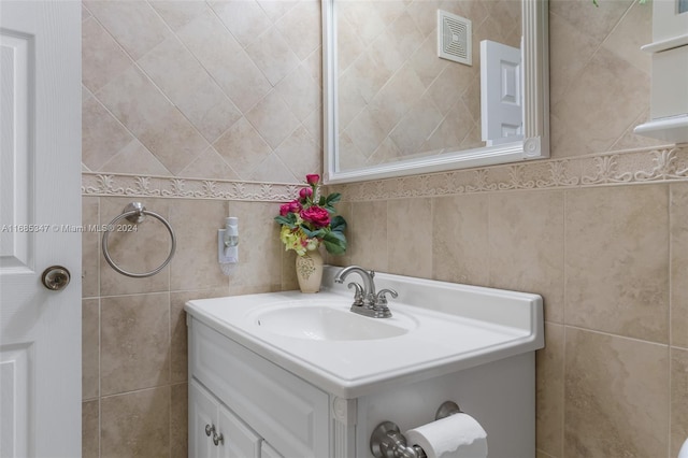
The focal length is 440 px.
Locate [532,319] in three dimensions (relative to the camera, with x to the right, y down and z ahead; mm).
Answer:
(427, 206, 985)

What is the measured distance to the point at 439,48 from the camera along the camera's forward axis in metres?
1.31

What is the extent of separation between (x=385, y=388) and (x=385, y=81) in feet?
3.65

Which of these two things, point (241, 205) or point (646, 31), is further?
point (241, 205)

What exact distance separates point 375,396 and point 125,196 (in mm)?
1014

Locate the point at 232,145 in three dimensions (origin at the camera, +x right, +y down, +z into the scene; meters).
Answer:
(-0.39, -0.29, 1.53)

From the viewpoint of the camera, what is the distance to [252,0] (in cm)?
156

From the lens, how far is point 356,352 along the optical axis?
87 cm

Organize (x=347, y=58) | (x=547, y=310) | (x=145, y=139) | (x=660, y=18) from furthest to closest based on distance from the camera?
(x=347, y=58), (x=145, y=139), (x=547, y=310), (x=660, y=18)

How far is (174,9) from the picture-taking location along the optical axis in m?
1.43

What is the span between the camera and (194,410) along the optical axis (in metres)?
1.40

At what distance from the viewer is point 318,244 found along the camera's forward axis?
155cm

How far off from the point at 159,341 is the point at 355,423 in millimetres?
916

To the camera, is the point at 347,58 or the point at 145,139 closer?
the point at 145,139

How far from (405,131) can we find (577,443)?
38.3 inches

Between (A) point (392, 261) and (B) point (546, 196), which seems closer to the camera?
(B) point (546, 196)

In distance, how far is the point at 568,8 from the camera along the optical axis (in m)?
0.98

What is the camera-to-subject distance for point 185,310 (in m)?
1.44

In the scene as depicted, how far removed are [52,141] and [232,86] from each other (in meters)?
0.60

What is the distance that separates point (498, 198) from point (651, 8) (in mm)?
488

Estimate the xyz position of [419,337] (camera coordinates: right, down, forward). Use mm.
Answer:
(172, 245, 986)

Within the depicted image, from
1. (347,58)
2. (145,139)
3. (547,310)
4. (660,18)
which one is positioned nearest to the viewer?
(660,18)

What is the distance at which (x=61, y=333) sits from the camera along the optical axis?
1158 millimetres
